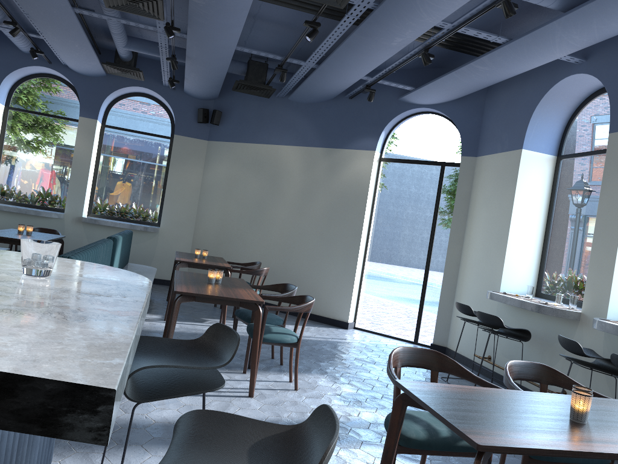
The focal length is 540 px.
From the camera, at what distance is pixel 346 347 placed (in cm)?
663

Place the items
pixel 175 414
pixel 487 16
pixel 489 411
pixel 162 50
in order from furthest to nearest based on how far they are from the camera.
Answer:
pixel 162 50 → pixel 487 16 → pixel 175 414 → pixel 489 411

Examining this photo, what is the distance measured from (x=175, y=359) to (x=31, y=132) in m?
8.99

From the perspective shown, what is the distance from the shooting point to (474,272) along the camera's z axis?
6.80 meters

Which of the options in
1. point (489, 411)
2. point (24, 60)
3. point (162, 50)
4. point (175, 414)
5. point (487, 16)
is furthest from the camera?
point (24, 60)

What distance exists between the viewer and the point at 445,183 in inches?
298

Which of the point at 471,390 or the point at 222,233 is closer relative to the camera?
the point at 471,390

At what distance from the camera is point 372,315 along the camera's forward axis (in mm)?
7991

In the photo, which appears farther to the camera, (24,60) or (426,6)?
(24,60)

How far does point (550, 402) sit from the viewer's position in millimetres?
2433

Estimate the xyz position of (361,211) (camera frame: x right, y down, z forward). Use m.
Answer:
(0.78, -0.31, 7.99)

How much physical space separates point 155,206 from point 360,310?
173 inches

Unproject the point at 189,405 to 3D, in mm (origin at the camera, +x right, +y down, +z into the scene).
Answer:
(-852, 1234, 3805)

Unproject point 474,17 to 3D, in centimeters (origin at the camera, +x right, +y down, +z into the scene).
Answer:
(147, -191, 476)

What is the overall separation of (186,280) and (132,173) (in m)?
5.69

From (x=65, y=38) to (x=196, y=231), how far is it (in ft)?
12.4

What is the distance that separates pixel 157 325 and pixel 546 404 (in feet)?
15.7

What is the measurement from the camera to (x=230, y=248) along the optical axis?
920cm

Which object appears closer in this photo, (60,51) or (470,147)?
(470,147)

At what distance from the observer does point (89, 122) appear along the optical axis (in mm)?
9166

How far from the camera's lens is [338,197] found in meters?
8.20

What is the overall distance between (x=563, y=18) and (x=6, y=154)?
8.86m

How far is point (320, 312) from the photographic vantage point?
820cm
